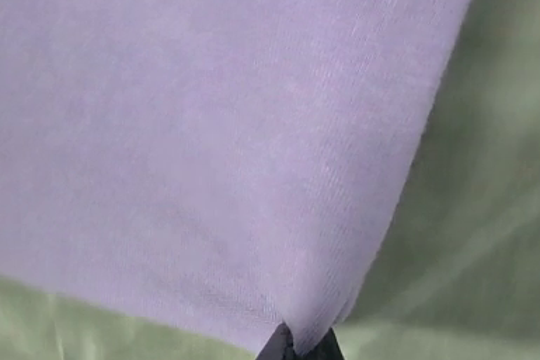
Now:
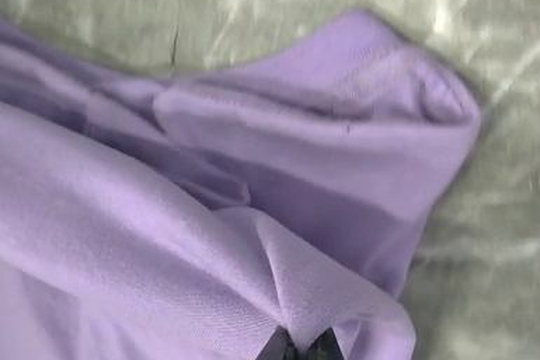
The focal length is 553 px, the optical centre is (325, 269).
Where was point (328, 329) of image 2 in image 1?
moved
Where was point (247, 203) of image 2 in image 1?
out of view
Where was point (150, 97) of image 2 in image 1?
out of view
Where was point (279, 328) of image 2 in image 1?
moved
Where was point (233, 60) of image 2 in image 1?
out of view
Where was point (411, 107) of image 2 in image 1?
out of view
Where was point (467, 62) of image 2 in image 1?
out of view
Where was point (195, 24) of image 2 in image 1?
out of view
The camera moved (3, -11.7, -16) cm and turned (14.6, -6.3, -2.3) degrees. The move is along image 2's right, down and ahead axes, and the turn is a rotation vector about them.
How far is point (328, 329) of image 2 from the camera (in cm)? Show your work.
In image 1: it moved, so can't triangulate
Estimated depth ≈ 13.9 cm
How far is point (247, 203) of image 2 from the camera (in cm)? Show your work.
In image 1: out of view, so can't triangulate
Estimated depth ≈ 19.7 cm
